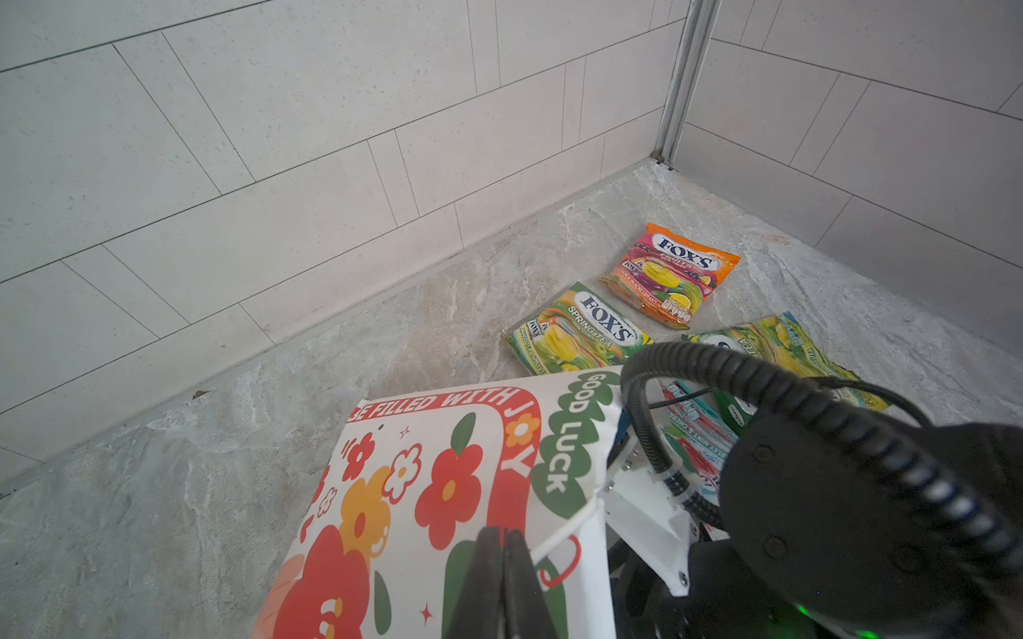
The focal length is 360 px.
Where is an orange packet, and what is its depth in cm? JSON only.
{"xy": [669, 271], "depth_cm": 48.1}
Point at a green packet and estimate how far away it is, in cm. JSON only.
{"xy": [581, 336], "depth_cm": 44.0}
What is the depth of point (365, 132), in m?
0.43
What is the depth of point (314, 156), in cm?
42.3
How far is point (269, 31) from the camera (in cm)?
33.9
